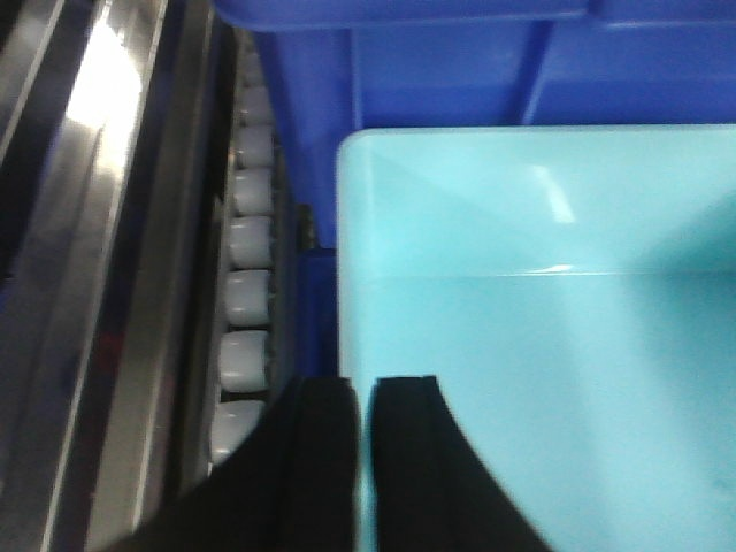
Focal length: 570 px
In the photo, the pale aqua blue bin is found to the right of the gripper.
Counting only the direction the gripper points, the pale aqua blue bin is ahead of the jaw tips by 18.9 cm.
